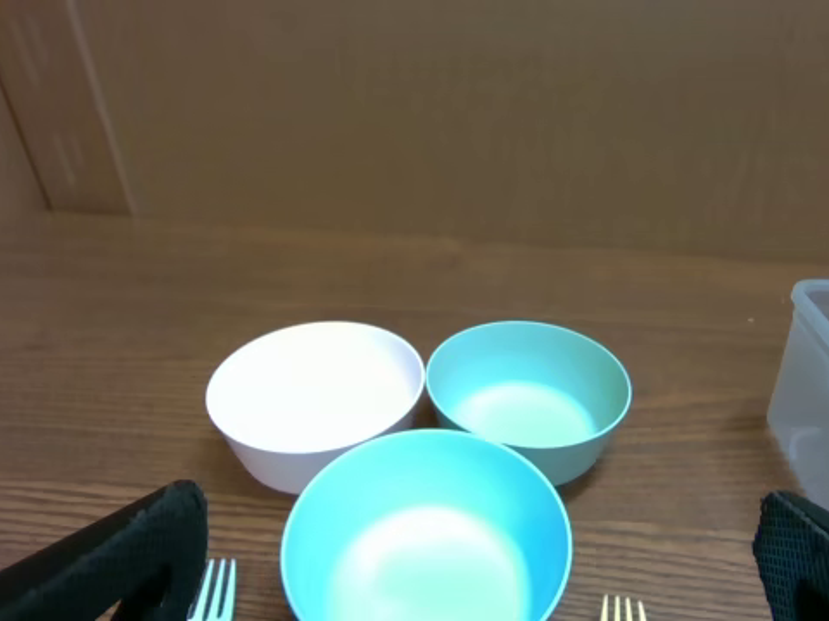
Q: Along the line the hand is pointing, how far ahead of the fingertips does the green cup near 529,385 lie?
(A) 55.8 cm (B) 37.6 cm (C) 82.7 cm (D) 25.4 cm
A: D
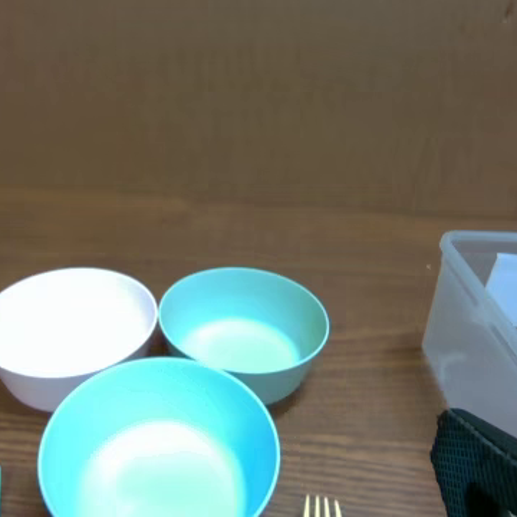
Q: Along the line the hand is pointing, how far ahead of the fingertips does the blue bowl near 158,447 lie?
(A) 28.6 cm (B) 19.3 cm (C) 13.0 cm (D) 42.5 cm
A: C
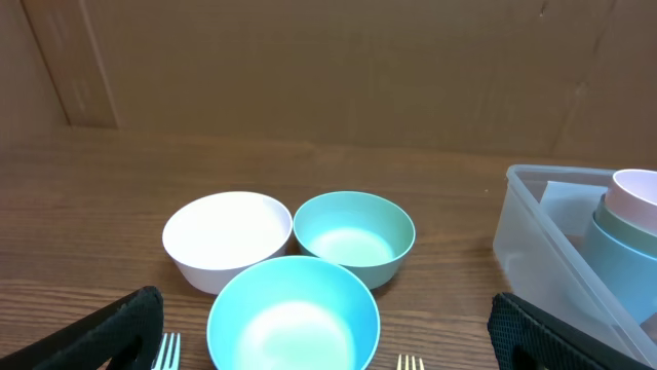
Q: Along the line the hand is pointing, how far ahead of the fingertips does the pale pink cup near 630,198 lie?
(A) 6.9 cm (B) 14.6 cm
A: B
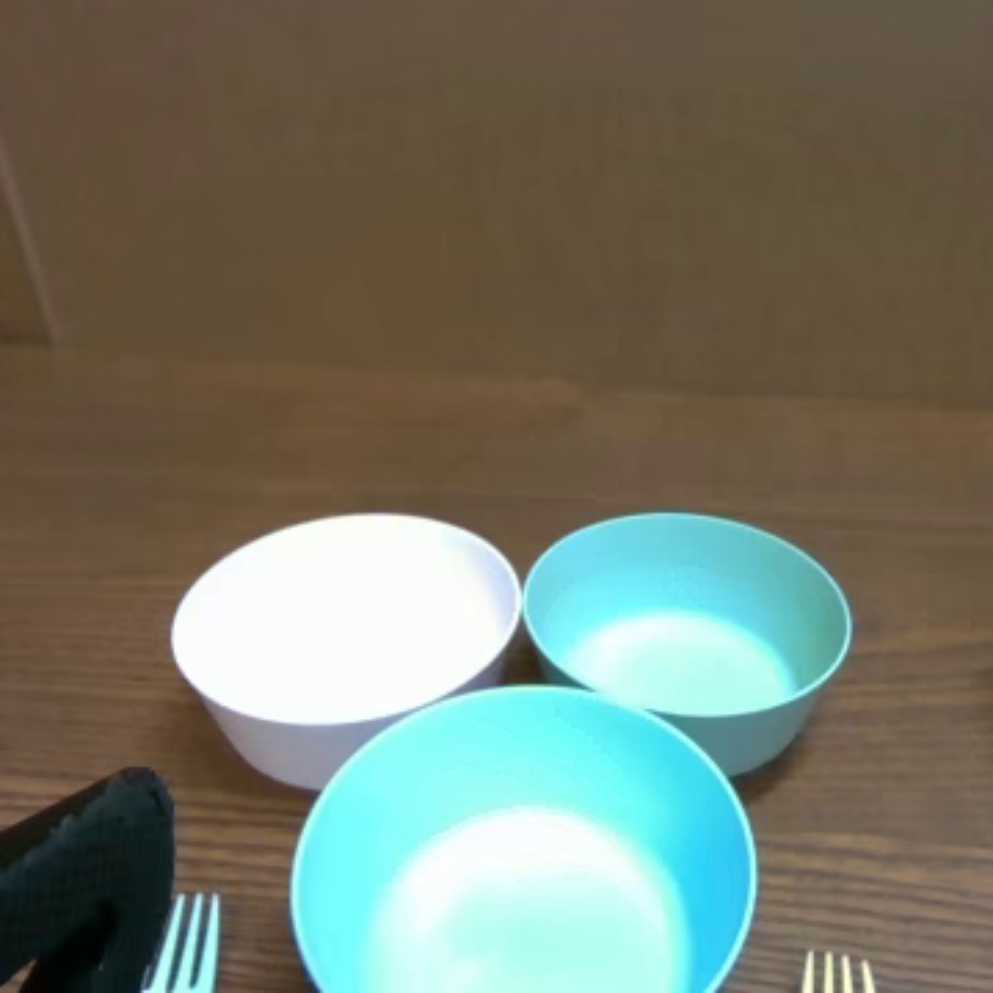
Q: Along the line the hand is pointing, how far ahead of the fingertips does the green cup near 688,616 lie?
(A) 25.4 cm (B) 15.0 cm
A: A
